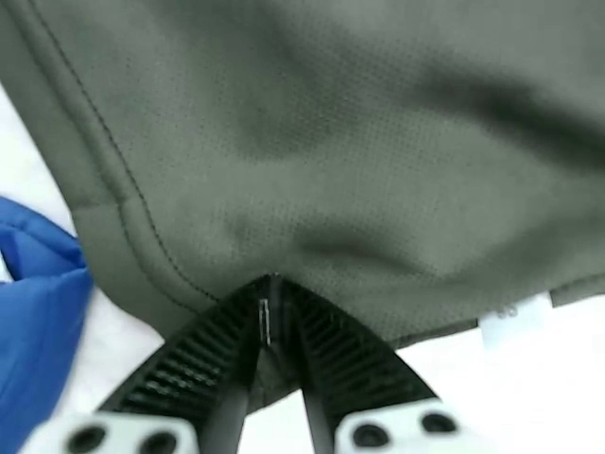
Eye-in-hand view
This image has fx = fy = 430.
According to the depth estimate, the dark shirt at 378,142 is 11.3 cm from the camera.
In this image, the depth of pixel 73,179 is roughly 11.7 cm.
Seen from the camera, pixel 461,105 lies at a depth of 11.1 cm.
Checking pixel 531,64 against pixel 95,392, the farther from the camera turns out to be pixel 95,392.
